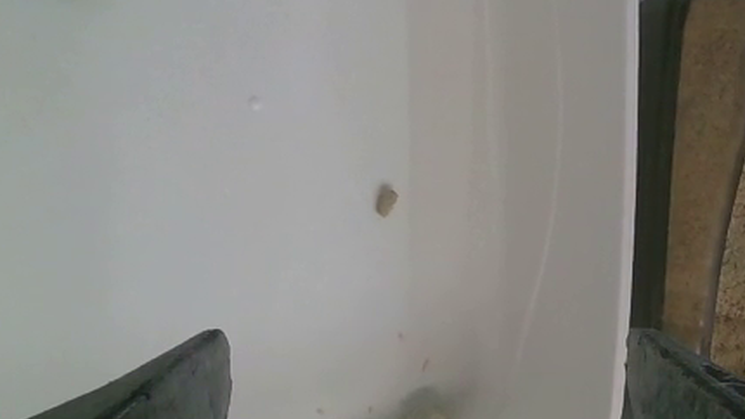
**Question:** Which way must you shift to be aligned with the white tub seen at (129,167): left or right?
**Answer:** Left.

